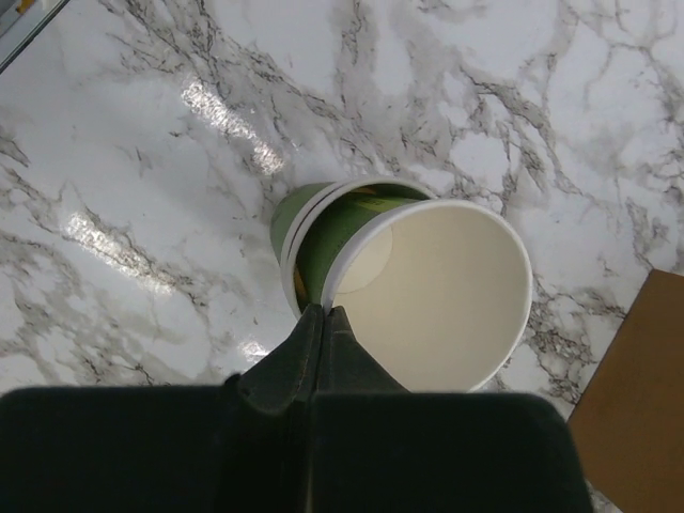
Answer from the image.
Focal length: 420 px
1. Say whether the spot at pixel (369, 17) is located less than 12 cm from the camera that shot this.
No.
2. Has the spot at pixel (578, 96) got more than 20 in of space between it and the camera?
No.
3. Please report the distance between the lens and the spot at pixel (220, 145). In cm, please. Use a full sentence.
The spot at pixel (220, 145) lies at roughly 28.4 cm from the camera.
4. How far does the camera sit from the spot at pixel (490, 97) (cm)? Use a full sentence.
From the lens, the spot at pixel (490, 97) is about 32.4 cm away.
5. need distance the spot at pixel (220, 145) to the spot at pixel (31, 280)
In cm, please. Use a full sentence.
A string stretched from the spot at pixel (220, 145) to the spot at pixel (31, 280) would measure 15.4 cm.
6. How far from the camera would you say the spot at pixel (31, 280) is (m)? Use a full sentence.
The spot at pixel (31, 280) is at a depth of 0.275 m.
